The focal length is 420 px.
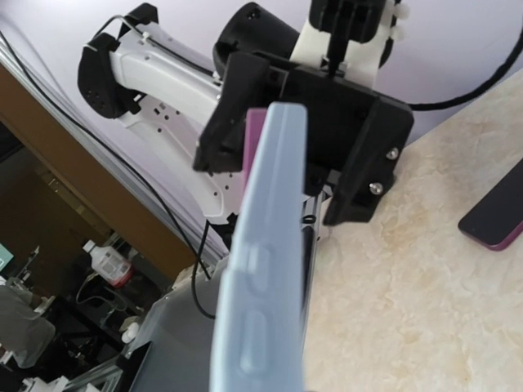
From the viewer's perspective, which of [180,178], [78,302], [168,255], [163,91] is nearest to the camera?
[163,91]

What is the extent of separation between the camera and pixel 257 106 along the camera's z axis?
23.1cm

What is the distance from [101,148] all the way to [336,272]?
54.5 cm

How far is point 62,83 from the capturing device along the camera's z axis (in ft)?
2.626

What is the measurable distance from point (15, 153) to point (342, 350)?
4882mm

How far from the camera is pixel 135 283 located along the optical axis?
3.350 feet

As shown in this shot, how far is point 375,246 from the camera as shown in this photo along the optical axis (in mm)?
532

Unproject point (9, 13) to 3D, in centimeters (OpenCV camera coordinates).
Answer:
(-51.0, -37.6, 74.0)

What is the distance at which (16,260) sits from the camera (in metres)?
3.273

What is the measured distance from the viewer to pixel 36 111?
1564 mm

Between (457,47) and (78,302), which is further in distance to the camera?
(78,302)

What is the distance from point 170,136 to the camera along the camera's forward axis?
497 mm

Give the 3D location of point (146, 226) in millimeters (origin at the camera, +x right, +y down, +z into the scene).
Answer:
(-476, 131, 1757)

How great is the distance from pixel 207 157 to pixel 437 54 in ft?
1.944

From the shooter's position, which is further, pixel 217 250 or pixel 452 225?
pixel 217 250

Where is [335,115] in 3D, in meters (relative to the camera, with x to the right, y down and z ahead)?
(0.042, -0.044, 0.222)

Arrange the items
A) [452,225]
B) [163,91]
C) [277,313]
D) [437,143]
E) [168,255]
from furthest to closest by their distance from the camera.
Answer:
[168,255]
[437,143]
[452,225]
[163,91]
[277,313]

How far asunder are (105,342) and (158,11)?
332.2 cm

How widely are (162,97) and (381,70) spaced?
0.412 metres

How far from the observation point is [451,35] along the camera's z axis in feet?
1.988

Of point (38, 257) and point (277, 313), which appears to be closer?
point (277, 313)

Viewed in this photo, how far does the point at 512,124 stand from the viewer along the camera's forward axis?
490 millimetres

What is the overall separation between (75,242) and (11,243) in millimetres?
806
